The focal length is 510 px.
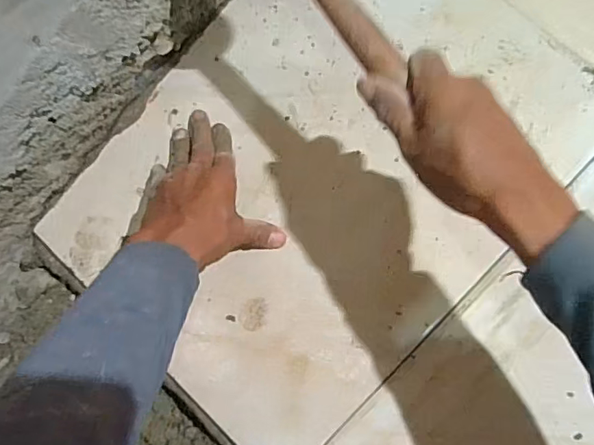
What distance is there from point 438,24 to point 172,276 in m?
0.352

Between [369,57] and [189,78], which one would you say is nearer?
[369,57]

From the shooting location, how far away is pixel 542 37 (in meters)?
0.480

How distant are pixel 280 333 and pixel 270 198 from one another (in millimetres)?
135

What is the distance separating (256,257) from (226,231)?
0.275ft

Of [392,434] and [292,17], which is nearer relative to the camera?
[392,434]

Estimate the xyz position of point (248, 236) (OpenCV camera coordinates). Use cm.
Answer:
(-4.5, 1.3, 47.9)

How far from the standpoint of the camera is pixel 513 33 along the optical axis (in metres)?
0.484

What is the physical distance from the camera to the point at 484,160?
0.305m

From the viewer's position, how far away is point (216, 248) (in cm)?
42.7

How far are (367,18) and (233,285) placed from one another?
0.284 metres

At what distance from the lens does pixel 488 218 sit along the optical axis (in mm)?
302

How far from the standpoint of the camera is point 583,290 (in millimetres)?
276

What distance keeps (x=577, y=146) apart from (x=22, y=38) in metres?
0.471

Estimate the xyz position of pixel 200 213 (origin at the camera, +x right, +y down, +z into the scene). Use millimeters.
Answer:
(-79, -7, 422)

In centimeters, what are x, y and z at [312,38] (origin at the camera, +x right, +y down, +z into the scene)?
(1.7, -18.8, 52.3)

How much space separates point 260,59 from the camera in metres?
0.533

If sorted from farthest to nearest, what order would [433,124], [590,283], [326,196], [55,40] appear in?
[326,196], [55,40], [433,124], [590,283]

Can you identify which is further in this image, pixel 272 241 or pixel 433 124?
pixel 272 241

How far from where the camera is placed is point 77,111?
1.575 ft

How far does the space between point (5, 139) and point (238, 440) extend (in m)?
0.346

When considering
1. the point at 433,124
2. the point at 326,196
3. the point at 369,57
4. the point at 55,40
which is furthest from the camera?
the point at 326,196

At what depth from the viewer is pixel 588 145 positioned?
18.33 inches
